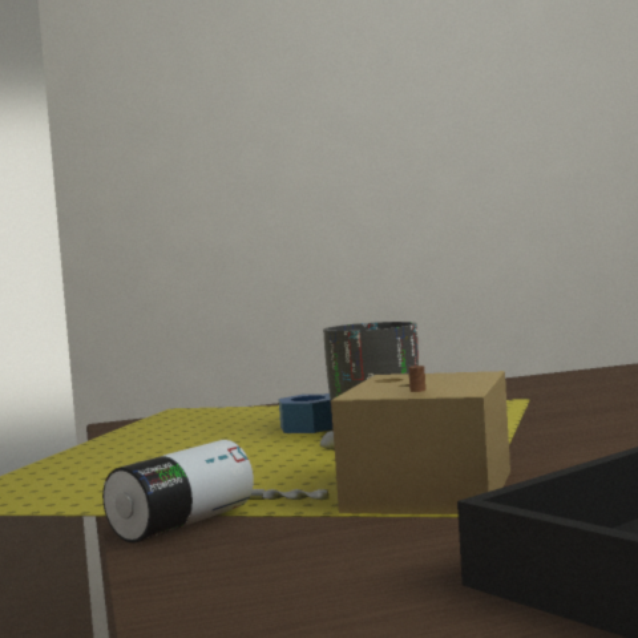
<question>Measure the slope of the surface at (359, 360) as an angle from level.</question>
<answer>89°</answer>
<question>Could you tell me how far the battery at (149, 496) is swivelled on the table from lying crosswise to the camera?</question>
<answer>49°</answer>
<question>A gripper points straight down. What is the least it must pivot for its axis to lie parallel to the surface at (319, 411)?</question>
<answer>0°</answer>
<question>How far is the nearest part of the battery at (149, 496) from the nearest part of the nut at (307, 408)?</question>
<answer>173 millimeters</answer>
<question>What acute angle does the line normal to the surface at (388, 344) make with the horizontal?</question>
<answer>0°</answer>
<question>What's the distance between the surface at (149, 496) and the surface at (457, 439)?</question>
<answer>134 millimeters</answer>
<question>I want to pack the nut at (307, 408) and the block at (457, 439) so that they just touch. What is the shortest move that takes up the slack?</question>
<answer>131 millimeters</answer>
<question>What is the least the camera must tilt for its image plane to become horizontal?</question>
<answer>86°</answer>
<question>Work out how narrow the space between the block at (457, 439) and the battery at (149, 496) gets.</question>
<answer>41 millimeters</answer>
